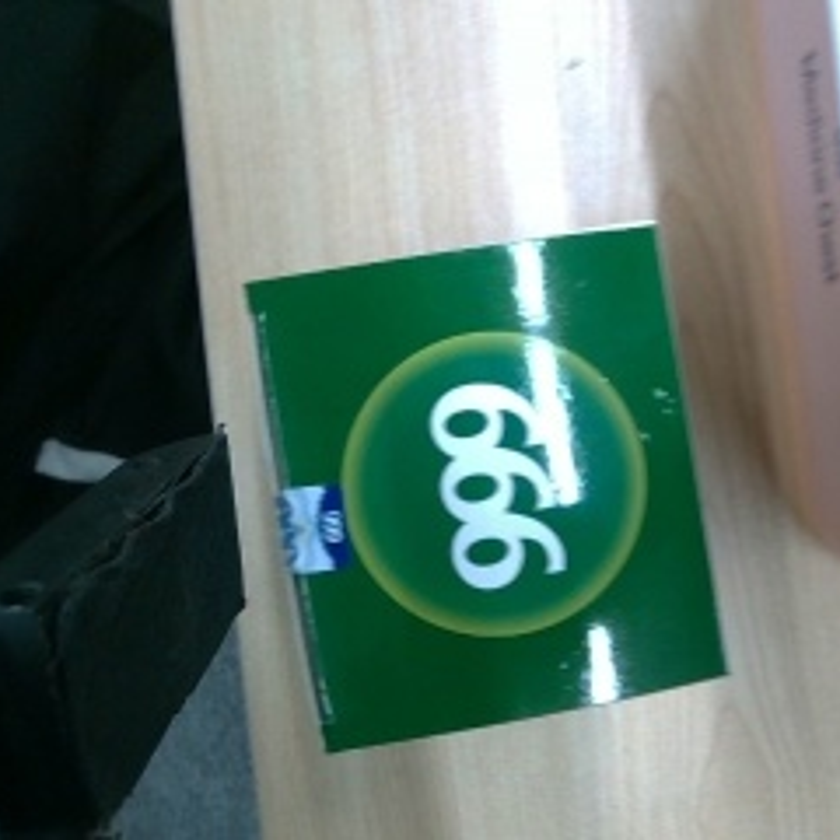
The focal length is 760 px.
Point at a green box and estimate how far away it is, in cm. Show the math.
Location: (491, 512)
Opposite edges: (451, 255), (522, 715)
Size in the image = √((522 − 451)² + (715 − 255)²) = 465 px
Actual size ≈ 8.4 cm
Distance = focal length × actual size / size in the image = 760 × 8.4 / 465 = 13.7 cm
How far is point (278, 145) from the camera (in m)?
0.215
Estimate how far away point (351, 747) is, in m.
0.135
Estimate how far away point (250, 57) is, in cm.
21.6
